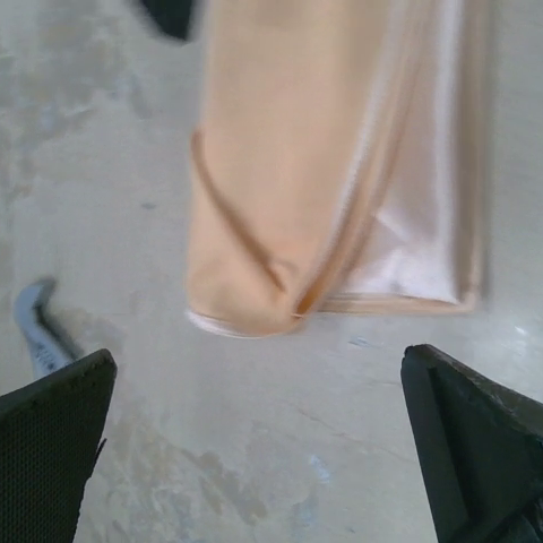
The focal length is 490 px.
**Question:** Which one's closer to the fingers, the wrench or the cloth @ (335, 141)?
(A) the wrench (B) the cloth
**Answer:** B

